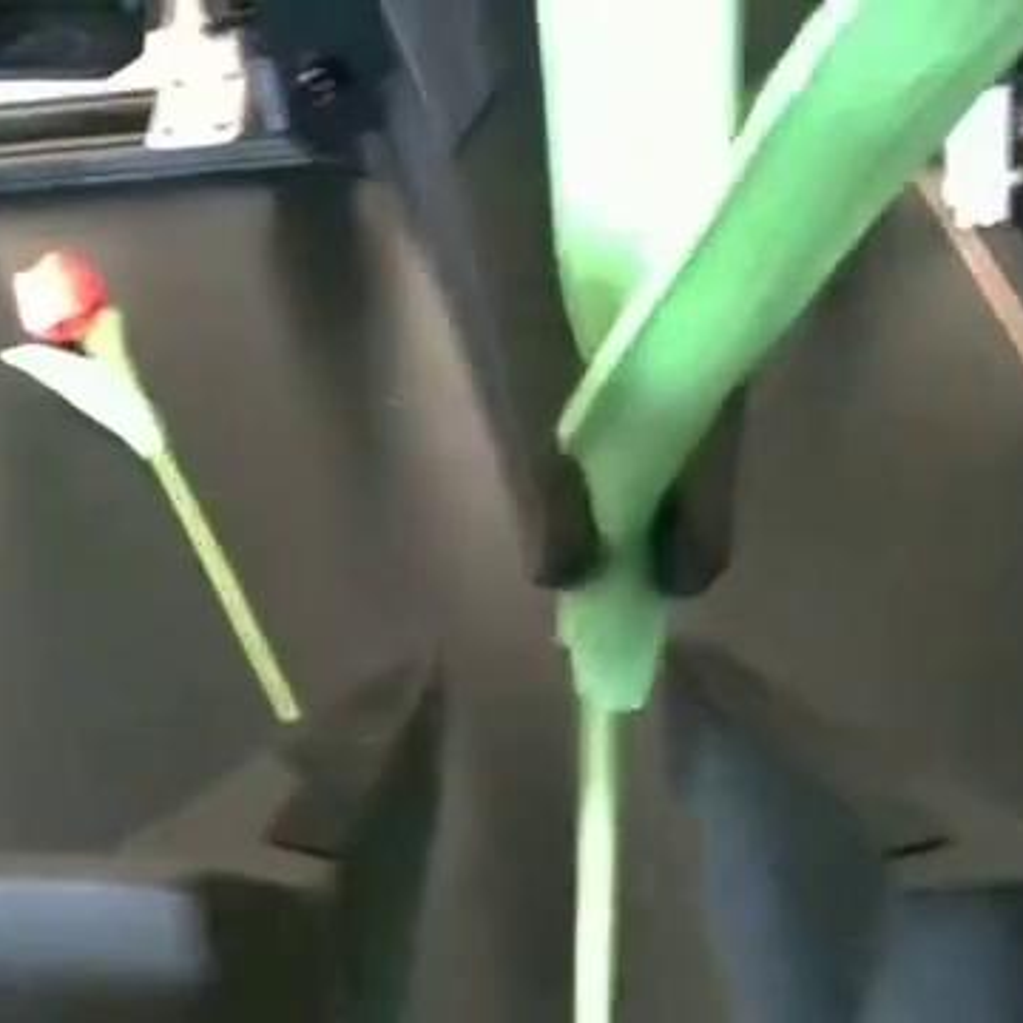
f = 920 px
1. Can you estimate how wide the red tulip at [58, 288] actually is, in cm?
roughly 4 cm
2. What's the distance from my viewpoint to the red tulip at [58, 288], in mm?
roughly 455 mm
